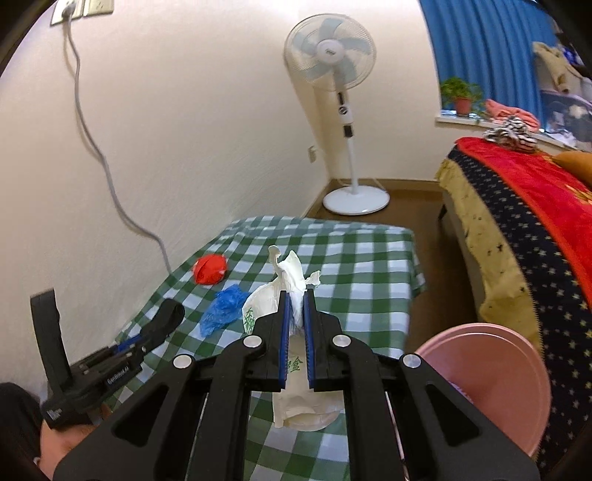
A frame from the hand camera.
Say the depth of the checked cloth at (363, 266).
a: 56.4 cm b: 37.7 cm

b: 37.7 cm

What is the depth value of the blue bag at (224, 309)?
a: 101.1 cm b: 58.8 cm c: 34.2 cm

c: 34.2 cm

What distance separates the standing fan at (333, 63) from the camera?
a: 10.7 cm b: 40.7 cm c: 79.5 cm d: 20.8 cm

c: 79.5 cm

